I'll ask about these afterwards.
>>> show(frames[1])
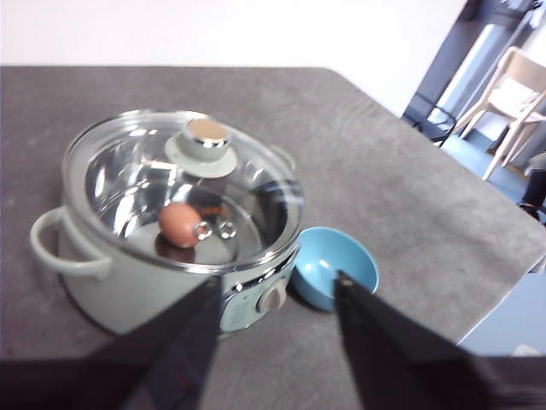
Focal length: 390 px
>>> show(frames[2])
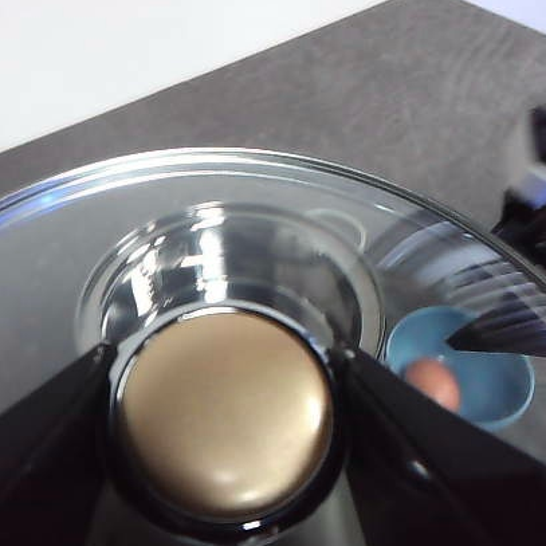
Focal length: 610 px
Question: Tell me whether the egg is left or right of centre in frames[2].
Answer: Right

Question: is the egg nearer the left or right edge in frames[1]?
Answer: Left

